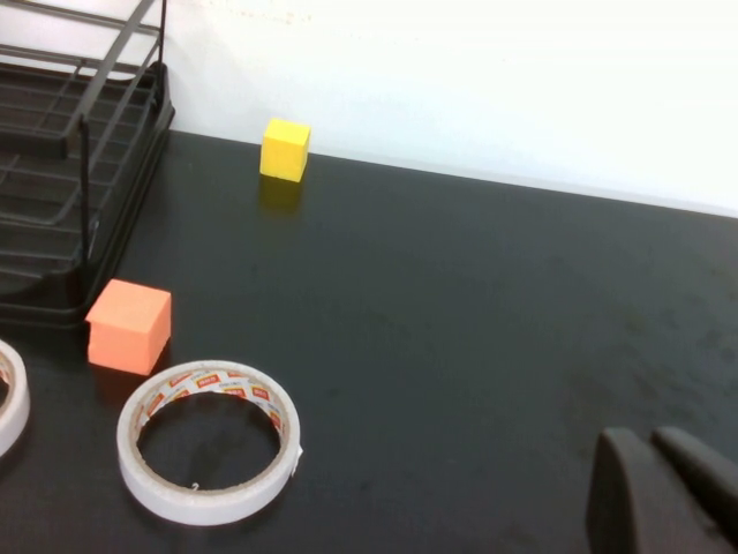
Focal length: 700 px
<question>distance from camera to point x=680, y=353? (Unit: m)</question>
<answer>0.561</answer>
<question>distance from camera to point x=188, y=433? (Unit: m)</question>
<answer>0.409</answer>
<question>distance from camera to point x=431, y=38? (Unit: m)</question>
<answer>0.637</answer>
